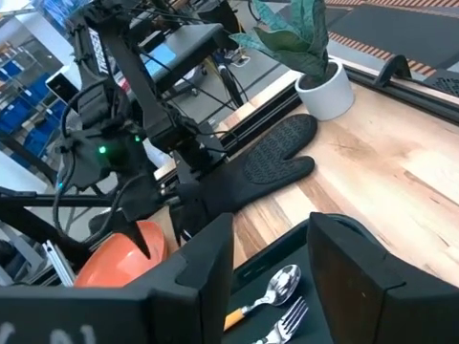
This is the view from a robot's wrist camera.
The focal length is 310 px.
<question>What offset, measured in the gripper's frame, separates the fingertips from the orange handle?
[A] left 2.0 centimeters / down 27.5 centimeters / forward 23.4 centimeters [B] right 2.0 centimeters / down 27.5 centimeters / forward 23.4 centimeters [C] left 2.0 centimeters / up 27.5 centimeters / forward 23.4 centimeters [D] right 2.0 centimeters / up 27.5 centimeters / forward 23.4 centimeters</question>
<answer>A</answer>
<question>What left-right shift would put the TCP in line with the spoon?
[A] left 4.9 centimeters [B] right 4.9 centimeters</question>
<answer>B</answer>
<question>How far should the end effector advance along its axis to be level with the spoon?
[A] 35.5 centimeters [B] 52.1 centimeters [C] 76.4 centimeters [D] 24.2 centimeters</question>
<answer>D</answer>
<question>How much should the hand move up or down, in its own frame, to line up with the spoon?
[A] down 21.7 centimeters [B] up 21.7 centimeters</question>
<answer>A</answer>
